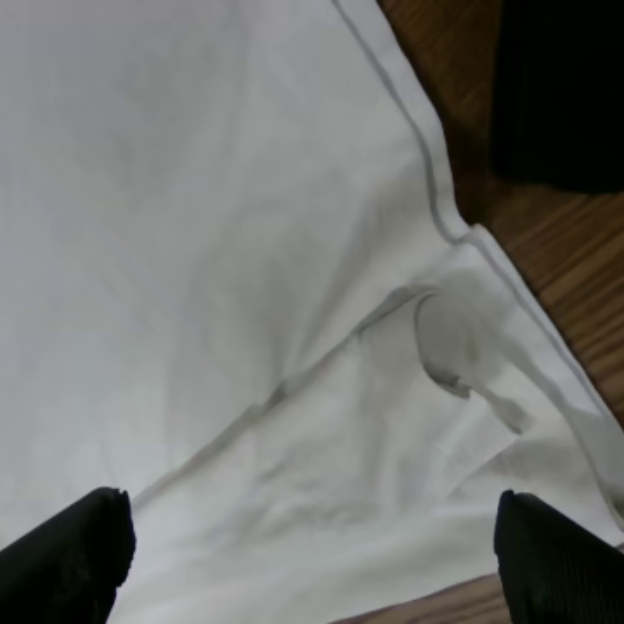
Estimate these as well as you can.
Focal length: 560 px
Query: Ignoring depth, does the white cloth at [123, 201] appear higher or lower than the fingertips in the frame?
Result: The white cloth at [123, 201] is higher in the frame.
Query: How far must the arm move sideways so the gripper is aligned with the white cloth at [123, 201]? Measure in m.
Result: 0.075 m left to line up with the white cloth at [123, 201].
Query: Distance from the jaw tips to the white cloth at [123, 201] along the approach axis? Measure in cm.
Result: 14.5 cm.
